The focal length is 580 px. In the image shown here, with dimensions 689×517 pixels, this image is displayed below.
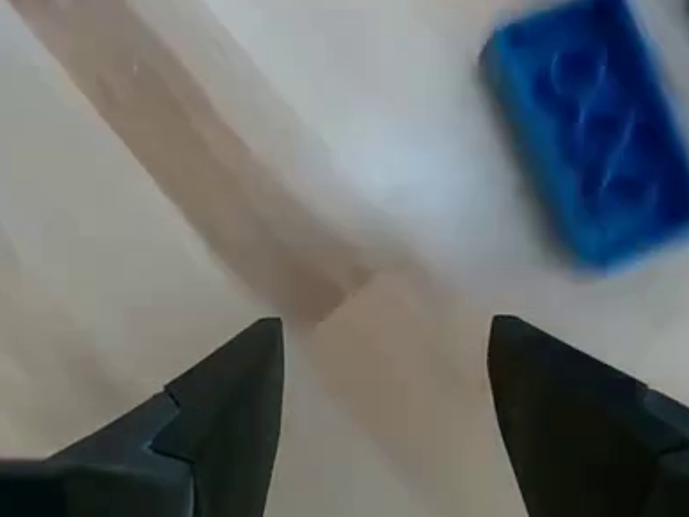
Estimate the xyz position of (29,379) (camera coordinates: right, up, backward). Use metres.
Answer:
(-0.091, -0.035, -0.163)

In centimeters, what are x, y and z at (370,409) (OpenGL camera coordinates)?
(0.7, -4.1, -15.8)

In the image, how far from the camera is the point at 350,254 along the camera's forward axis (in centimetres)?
15.6

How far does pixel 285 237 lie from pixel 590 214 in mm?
78

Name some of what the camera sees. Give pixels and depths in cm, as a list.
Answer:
- blue block [599,125]: 13.4 cm

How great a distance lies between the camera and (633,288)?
15.3 centimetres

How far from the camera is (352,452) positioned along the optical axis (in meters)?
0.159

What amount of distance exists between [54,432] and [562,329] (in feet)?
0.476

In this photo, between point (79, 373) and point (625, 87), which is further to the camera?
point (79, 373)

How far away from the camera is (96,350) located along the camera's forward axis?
0.162 meters

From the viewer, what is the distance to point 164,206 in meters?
0.158

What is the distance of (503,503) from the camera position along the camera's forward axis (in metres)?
0.158

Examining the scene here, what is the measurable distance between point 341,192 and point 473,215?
0.036 meters

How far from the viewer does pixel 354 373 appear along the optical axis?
158 mm

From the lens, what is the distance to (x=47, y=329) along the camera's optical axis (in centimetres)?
16.2

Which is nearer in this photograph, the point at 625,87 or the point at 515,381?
the point at 515,381

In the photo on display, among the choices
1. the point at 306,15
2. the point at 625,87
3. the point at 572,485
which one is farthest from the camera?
the point at 306,15

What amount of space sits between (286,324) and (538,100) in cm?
8.6
